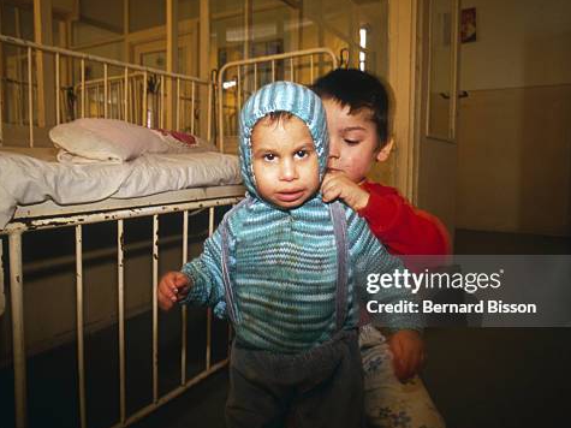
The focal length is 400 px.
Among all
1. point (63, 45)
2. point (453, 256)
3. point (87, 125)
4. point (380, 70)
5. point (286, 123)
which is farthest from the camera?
point (63, 45)

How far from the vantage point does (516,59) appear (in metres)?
4.43

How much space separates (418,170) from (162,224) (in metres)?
1.58

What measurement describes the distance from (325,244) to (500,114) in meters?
4.66

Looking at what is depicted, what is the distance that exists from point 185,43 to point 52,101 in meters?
2.27

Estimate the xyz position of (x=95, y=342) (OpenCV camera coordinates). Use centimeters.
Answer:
(-96, 65, 207)

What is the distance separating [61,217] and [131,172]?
0.24 m

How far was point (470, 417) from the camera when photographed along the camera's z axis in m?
1.38

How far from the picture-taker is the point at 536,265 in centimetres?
291

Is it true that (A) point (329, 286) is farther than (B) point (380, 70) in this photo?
No

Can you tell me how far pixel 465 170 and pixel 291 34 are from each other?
8.46 ft

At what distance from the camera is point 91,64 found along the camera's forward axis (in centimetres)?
480

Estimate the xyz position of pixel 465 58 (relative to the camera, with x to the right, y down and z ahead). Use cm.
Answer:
(212, -183, 472)

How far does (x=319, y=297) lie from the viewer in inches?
30.9

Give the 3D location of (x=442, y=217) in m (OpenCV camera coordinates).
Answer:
(1.02, 0.02, 2.62)

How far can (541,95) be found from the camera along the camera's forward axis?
4.38 metres

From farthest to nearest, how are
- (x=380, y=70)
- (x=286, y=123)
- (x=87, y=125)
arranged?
(x=380, y=70) → (x=87, y=125) → (x=286, y=123)

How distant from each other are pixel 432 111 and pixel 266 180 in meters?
2.01

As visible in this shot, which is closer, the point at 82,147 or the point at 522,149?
the point at 82,147

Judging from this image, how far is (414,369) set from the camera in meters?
0.75

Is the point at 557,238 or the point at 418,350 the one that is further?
the point at 557,238

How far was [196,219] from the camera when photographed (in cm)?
273

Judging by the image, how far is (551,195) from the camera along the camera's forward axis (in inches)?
172
